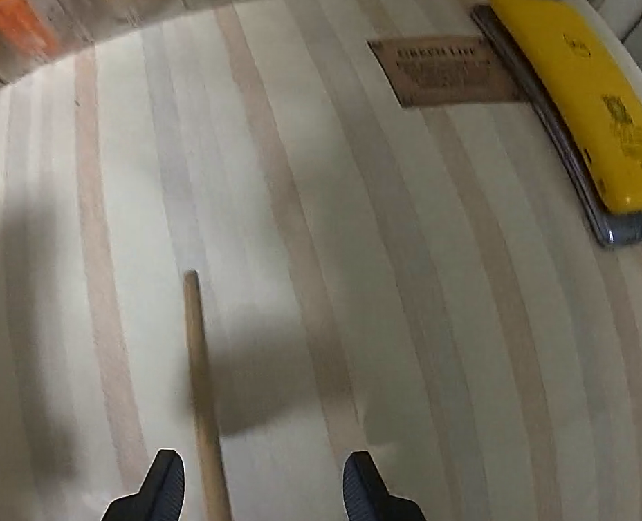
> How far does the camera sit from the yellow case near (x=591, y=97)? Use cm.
18.9
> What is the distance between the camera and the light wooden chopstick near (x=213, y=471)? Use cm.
14.6
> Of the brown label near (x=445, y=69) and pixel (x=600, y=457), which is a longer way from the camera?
brown label near (x=445, y=69)
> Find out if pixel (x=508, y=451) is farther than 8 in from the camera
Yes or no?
no
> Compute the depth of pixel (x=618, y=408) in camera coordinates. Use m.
0.164
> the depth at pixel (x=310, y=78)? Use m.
0.205
